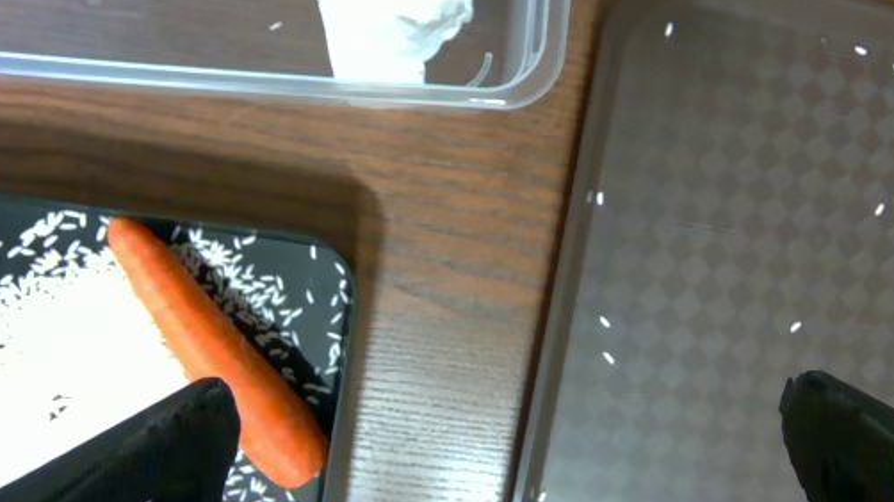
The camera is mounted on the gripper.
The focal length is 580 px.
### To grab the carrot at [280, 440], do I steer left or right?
Left

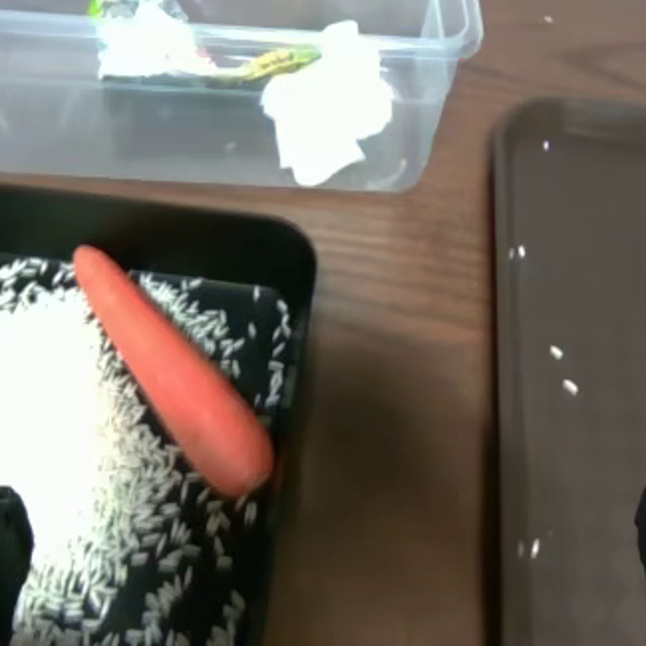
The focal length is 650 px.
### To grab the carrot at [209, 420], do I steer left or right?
Left

